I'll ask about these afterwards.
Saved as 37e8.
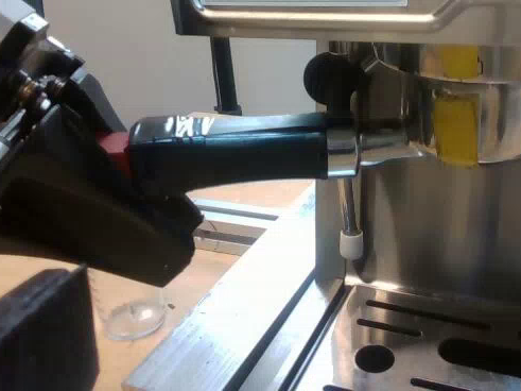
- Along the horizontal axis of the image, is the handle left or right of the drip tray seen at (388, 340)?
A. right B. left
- B
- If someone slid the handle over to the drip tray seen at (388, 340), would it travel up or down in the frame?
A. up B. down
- B
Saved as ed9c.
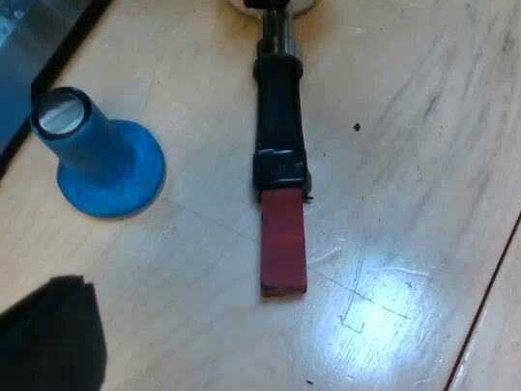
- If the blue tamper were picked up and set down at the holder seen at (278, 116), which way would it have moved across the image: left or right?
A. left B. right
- B
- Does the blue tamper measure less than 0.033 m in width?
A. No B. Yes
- A
